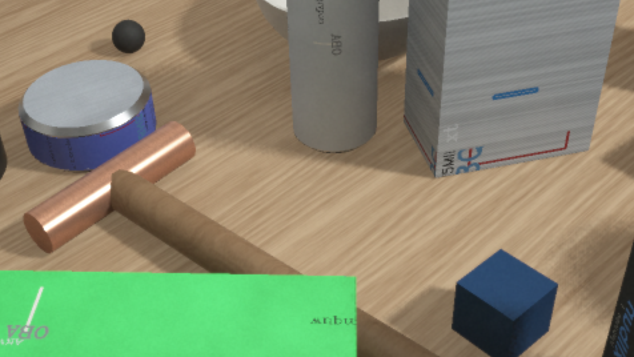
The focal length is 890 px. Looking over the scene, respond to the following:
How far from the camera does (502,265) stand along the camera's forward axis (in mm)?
431

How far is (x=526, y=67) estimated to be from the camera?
0.498m

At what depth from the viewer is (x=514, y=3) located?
1.541ft

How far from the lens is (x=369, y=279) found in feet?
1.546

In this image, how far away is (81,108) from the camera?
540 mm

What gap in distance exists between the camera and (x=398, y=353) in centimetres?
40.1

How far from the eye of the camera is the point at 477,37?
1.566 feet
